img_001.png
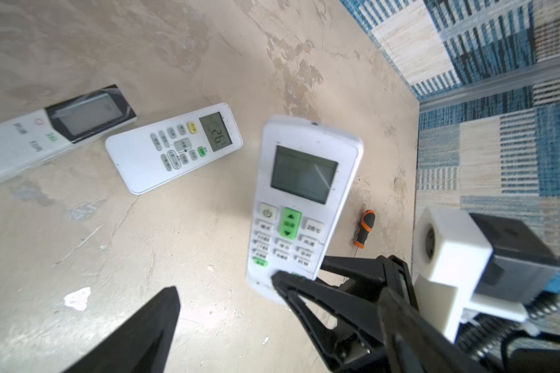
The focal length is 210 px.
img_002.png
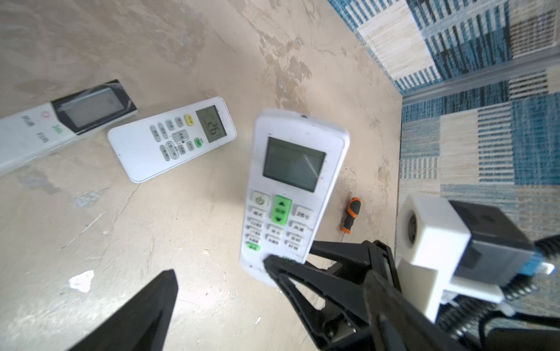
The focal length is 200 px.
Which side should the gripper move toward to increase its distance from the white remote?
right
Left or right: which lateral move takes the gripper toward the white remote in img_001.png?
left
